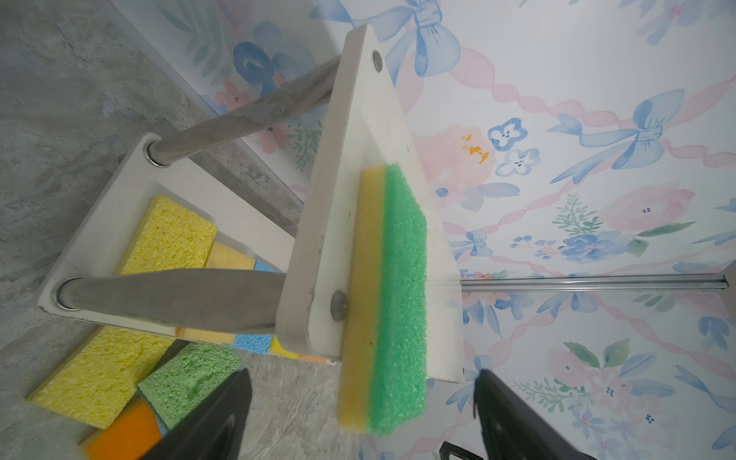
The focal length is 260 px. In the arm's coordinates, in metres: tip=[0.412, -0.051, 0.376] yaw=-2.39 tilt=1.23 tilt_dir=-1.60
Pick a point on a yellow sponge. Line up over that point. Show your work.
Yellow sponge: at (88, 390)
Spot straight below the gripper: (25, 342)
Offset right in the image ≈ 0.051 m
Offset up in the image ≈ -0.050 m
Image right, in the arm's axes = (cos(yaw), sin(yaw)) = (cos(-2.39), sin(-2.39)) = (-0.731, -0.683)
Image up, in the arm's axes = (-sin(yaw), cos(yaw)) = (0.683, -0.731)
Move = offset right * image right + offset up * image up = 0.051 * (-0.731, -0.683) + (-0.050) * (0.683, -0.731) = (-0.071, 0.002) m
Goal = tip + move = (0.412, -0.051) + (-0.071, 0.002) = (0.341, -0.049) m
Length of the move = sqrt((-0.071)^2 + 0.002^2) = 0.071 m
Lined up before moving (within 0.02 m)? 0.071 >= 0.02, so no
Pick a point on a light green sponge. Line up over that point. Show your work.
Light green sponge: at (177, 387)
Spot straight below the gripper: (25, 342)
Offset right in the image ≈ 0.127 m
Offset up in the image ≈ -0.061 m
Image right, in the arm's axes = (cos(yaw), sin(yaw)) = (cos(-2.39), sin(-2.39)) = (-0.731, -0.683)
Image up, in the arm's axes = (-sin(yaw), cos(yaw)) = (0.683, -0.731)
Move = offset right * image right + offset up * image up = 0.127 * (-0.731, -0.683) + (-0.061) * (0.683, -0.731) = (-0.135, -0.042) m
Goal = tip + move = (0.412, -0.051) + (-0.135, -0.042) = (0.277, -0.093) m
Length of the move = sqrt((-0.135)^2 + (-0.042)^2) = 0.141 m
Lined up before moving (within 0.02 m)? 0.141 >= 0.02, so no
